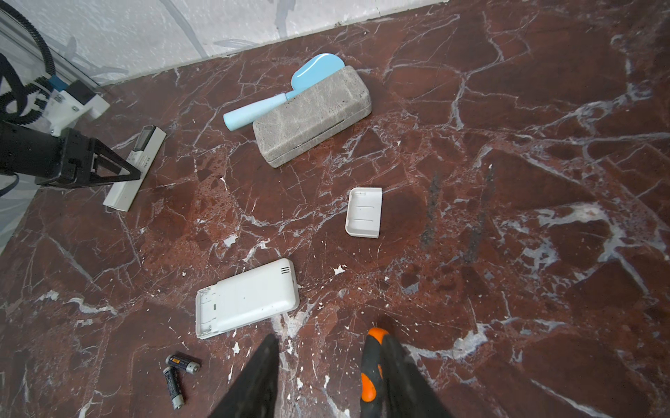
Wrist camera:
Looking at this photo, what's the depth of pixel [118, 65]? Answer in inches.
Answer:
Approx. 23.6 in.
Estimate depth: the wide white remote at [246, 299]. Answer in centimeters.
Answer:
Approx. 26.5 cm.
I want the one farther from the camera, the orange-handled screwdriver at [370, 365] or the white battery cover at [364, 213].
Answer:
The white battery cover.
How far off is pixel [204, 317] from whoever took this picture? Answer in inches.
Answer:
Approx. 10.9 in.
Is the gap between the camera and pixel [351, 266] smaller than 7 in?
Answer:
No.
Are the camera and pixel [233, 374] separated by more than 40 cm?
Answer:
No.
